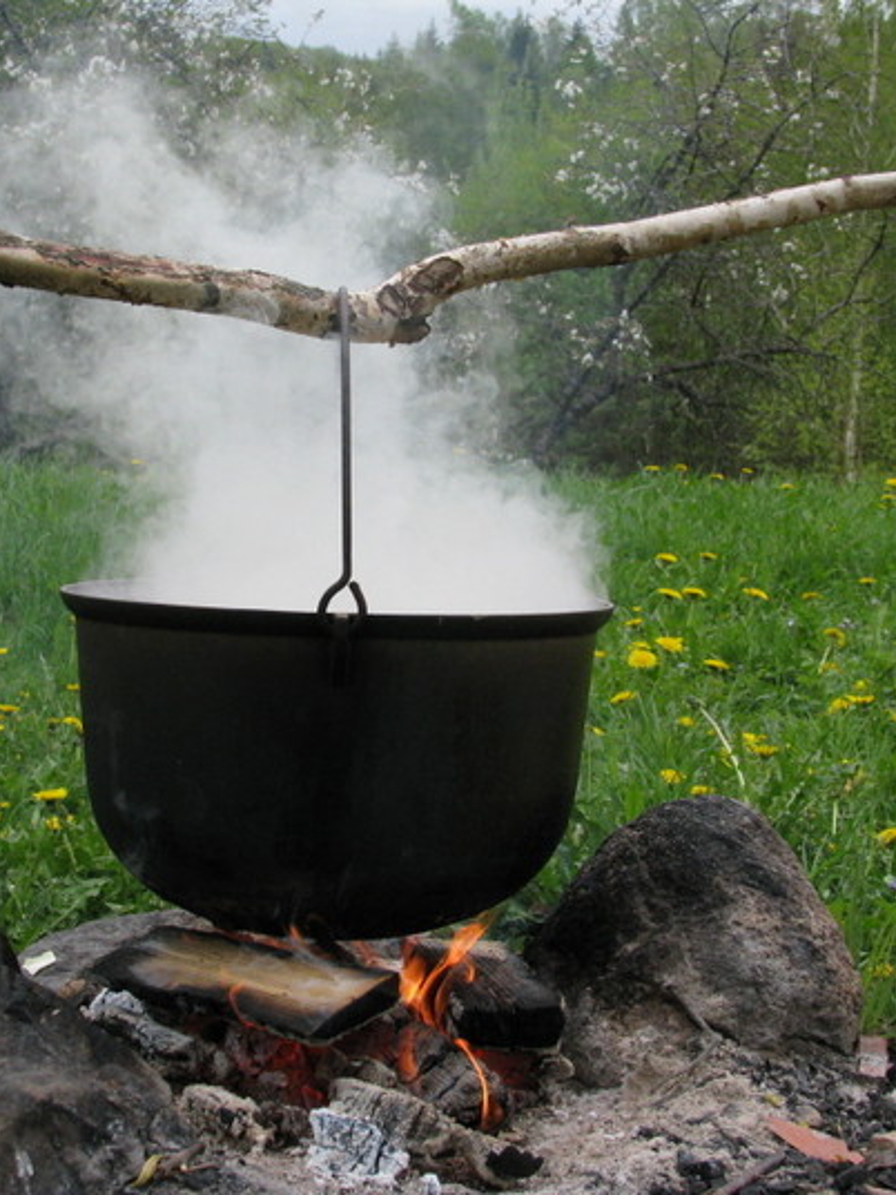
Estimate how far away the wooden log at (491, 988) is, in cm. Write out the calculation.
Opposite edges: (419, 940), (559, 1042)
True size ≈ 25.6 cm
Apparent size = √((559 − 419)² + (1042 − 940)²) = 173 px
Focal length ≈ 1530 px
Depth = focal length × true size / apparent size = 1530 × 25.6 / 173 = 226.4 cm
